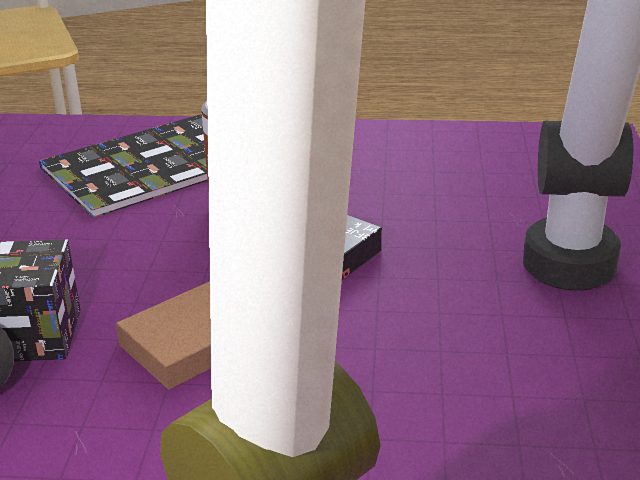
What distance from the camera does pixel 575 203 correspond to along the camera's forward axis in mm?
855

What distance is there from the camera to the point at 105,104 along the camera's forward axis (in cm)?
315.3

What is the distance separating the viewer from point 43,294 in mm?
777

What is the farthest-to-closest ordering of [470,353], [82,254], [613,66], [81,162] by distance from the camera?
[81,162] > [82,254] > [470,353] > [613,66]

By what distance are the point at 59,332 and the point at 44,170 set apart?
1.202 ft

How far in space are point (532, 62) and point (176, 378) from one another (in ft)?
9.381

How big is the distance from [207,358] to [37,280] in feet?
0.493

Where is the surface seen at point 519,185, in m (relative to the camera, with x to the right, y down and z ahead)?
(0.219, -0.060, 1.061)

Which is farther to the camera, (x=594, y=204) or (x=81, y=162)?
(x=81, y=162)

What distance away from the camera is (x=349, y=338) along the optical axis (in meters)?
0.829

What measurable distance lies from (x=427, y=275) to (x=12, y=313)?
0.373 m

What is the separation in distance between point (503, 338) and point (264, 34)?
56.3cm

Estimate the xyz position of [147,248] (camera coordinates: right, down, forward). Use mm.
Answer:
(-171, 8, 962)

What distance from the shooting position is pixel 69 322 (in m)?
0.827

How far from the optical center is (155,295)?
891 mm

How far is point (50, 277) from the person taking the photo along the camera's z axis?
782 millimetres

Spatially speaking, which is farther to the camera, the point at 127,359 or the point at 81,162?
the point at 81,162

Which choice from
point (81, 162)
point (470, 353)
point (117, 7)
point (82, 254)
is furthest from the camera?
point (117, 7)

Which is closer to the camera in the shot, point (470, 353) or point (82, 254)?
point (470, 353)

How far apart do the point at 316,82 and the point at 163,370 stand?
0.489 meters

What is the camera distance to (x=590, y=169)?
0.829 metres

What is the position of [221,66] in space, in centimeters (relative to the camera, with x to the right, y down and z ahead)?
(-3.3, -5.8, 32.7)

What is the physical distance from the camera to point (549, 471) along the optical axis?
2.263 feet
